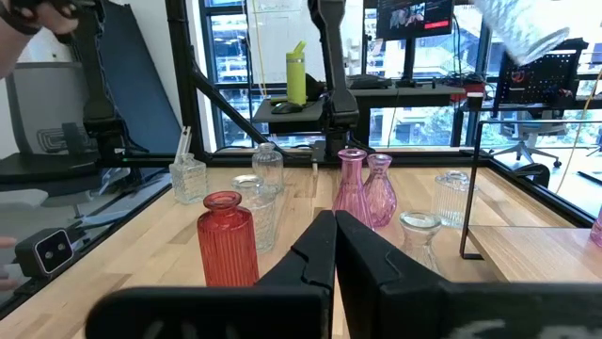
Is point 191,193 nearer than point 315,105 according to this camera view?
Yes

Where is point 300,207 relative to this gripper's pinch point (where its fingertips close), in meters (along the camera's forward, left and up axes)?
(0.446, 0.024, -0.049)

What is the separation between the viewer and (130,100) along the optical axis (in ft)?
9.36

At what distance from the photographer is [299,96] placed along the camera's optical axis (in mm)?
1221

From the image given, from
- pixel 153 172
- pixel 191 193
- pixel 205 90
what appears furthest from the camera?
pixel 153 172

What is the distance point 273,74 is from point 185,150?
266.3cm

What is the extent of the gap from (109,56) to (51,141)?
47.41 inches

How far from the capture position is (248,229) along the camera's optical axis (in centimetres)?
28.6

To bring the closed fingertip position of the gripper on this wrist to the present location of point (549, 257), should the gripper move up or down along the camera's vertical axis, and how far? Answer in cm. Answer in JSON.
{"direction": "down", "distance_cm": 7.5}

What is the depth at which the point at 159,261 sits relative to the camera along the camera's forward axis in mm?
411

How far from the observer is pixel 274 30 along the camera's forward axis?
3072 mm

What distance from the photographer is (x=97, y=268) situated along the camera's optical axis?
1.310 ft

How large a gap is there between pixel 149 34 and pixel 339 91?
10.735 feet

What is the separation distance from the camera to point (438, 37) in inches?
48.03

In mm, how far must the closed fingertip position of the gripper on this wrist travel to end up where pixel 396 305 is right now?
59

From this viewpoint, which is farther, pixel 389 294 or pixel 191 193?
pixel 191 193

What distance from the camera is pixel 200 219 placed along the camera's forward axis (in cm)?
27.8

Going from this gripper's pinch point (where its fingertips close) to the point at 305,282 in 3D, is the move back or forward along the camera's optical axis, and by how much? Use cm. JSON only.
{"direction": "back", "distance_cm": 5.0}

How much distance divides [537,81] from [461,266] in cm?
247.9

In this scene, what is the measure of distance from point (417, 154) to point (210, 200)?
2.137ft

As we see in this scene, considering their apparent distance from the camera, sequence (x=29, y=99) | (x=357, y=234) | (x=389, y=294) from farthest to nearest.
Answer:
1. (x=29, y=99)
2. (x=357, y=234)
3. (x=389, y=294)

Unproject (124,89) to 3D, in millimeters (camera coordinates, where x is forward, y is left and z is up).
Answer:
(2781, 1685, 738)

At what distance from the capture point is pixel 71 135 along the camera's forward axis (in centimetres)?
185.5

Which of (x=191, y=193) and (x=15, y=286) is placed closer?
(x=15, y=286)

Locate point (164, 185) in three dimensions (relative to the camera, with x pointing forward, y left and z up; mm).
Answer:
(683, 323, -33)

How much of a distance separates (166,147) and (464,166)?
10.704ft

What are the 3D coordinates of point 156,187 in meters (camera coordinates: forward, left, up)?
(0.674, 0.336, -0.039)
